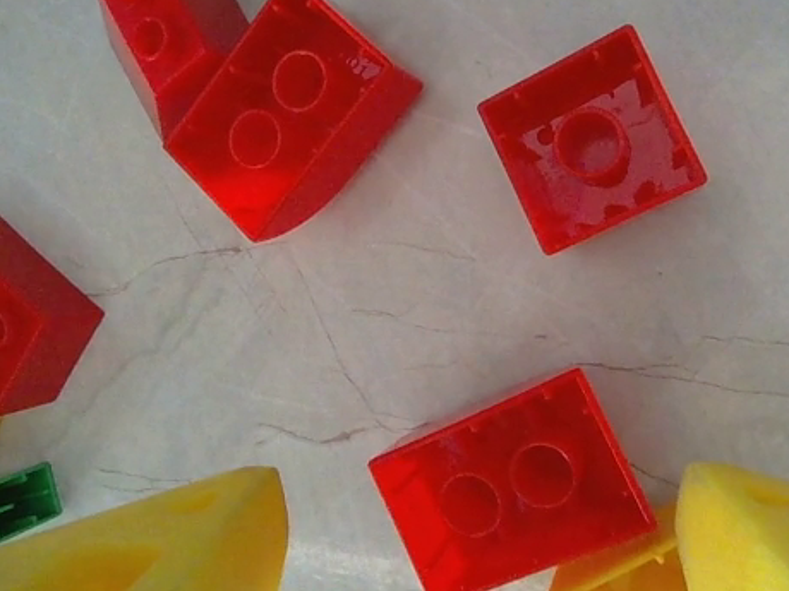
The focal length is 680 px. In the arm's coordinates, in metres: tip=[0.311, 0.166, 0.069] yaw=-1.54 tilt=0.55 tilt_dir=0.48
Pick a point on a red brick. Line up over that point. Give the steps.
Red brick: at (511, 521)
Spot straight below the gripper: (528, 437)
Gap right in the image ≈ -0.003 m
Gap up in the image ≈ -0.016 m
Image right, in the arm's axes = (cos(yaw), sin(yaw)) = (cos(-1.54), sin(-1.54)) = (0.031, -1.000)
Image up, in the arm's axes = (-sin(yaw), cos(yaw)) = (1.000, 0.031)
Move = gap right * image right + gap up * image up = -0.003 * (0.031, -1.000) + (-0.016) * (1.000, 0.031) = (-0.016, 0.003) m
Target = tip + move = (0.311, 0.166) + (-0.016, 0.003) = (0.295, 0.169) m
Distance to move = sqrt((-0.016)^2 + 0.003^2) = 0.016 m
Lined up before the move (within 0.02 m)? 0.016 < 0.02, so yes
